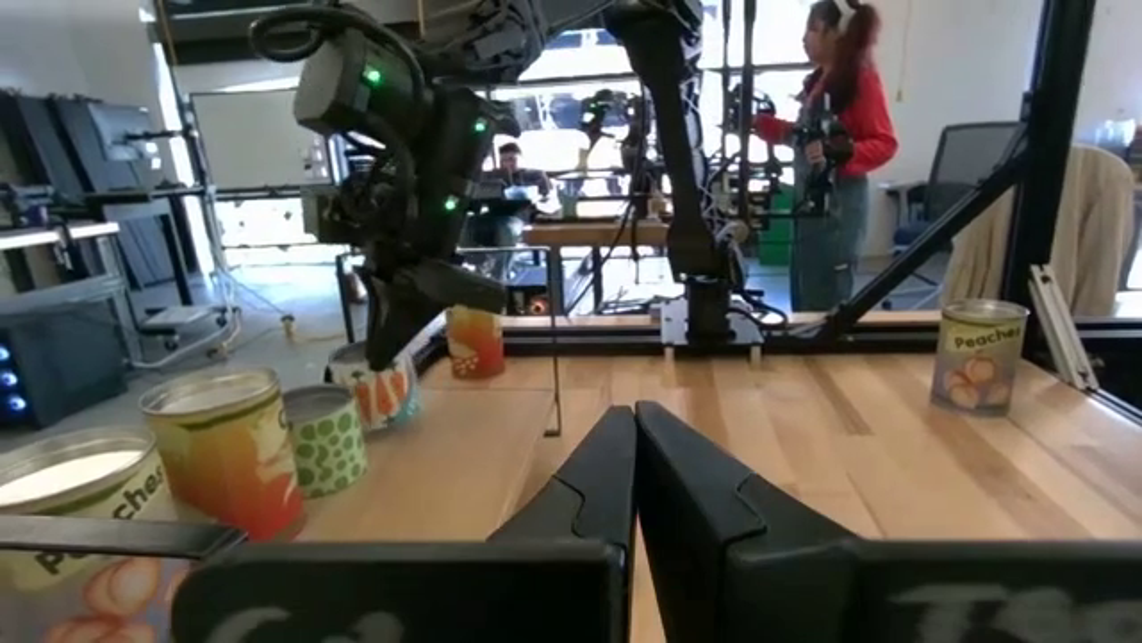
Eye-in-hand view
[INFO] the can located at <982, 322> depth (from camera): 0.518 m.
